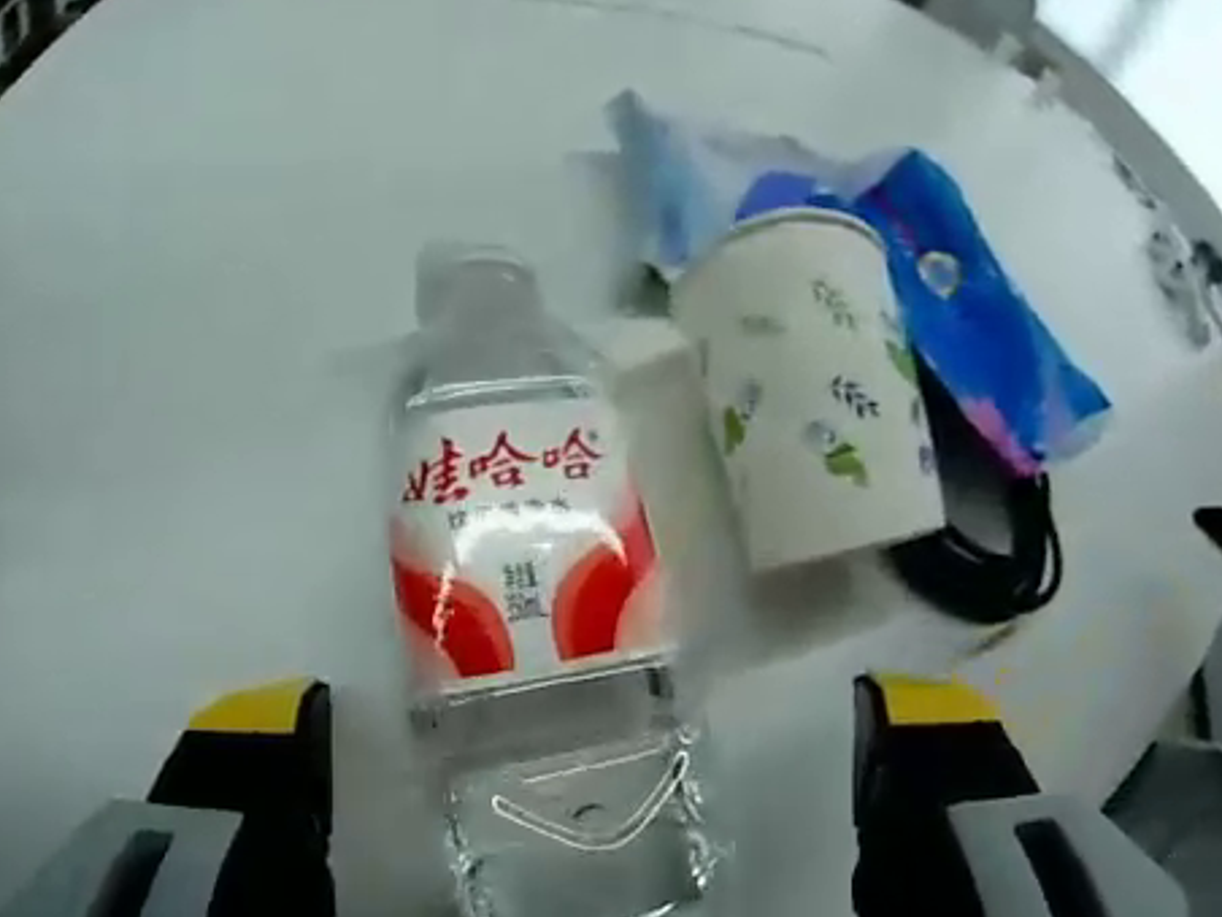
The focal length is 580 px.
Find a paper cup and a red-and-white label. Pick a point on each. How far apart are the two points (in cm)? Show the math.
Paper cup: pixel (785, 309), depth ~ 12.6 cm
Red-and-white label: pixel (528, 574), depth ~ 8.8 cm
Difference in the image plane ~ 7.7 cm
Depth difference = 12.6 - 8.8 = 3.8 cm
Total distance = sqrt(difference in the image plane**2 + depth difference**2) = sqrt(7.7**2 + 3.8**2) = 8.6 cm
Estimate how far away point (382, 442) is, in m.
0.155
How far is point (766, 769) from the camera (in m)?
0.130
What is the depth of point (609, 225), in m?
0.213
